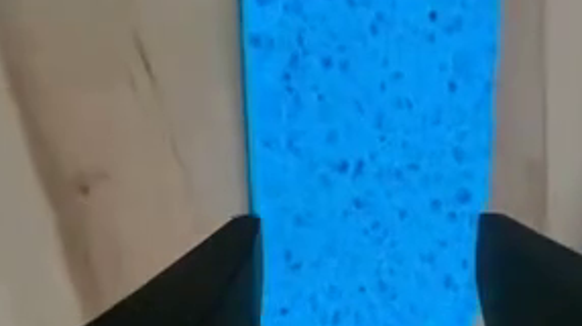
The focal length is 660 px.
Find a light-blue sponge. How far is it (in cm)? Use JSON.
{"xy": [365, 39], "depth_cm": 15.5}
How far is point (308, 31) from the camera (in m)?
0.15
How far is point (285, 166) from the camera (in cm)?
15.9
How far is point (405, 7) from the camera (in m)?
0.15
